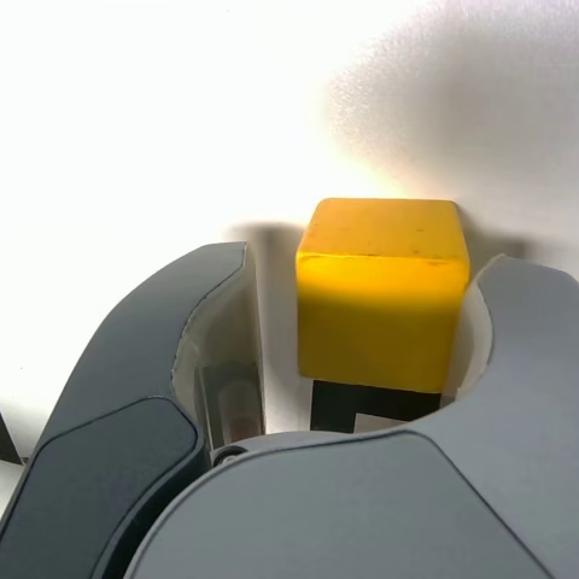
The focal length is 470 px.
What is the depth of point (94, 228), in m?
0.178
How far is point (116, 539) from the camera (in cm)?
5.7
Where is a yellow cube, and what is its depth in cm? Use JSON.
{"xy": [381, 264], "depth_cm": 10.7}
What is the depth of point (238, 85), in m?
0.138
